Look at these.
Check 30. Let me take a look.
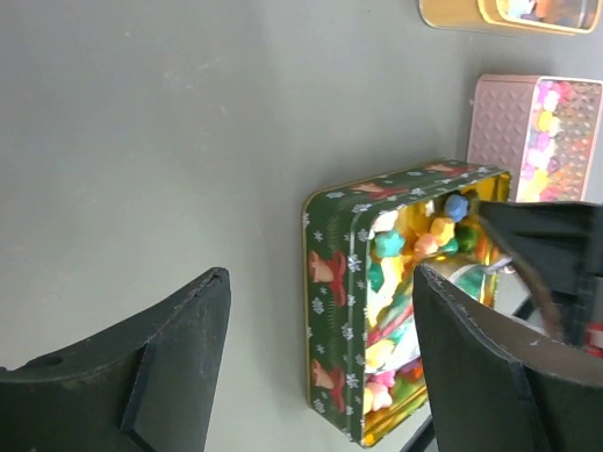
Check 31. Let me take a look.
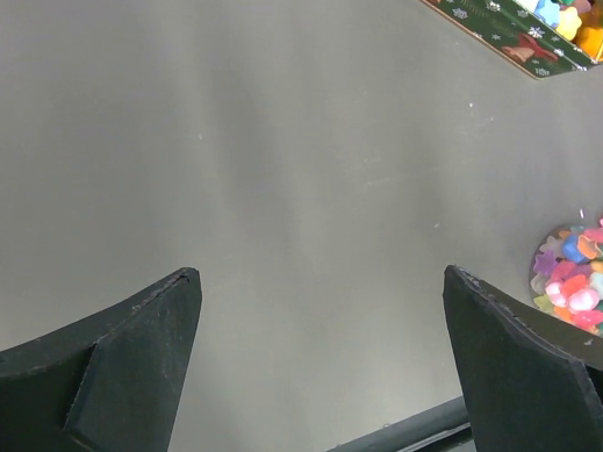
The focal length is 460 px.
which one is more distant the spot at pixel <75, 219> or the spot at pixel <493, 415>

spot at pixel <75, 219>

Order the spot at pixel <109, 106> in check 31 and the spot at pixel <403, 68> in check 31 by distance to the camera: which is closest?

spot at pixel <109, 106> in check 31

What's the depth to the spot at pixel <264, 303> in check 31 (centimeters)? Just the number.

30.7

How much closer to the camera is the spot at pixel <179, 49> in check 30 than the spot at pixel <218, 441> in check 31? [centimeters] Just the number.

10.3

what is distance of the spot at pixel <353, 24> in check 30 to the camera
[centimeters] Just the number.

27.0

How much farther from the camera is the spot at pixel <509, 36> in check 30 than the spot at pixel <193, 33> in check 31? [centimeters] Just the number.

11.6

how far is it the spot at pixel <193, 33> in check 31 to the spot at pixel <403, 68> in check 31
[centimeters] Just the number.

14.3

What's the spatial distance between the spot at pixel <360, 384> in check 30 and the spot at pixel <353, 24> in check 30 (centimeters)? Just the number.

22.0

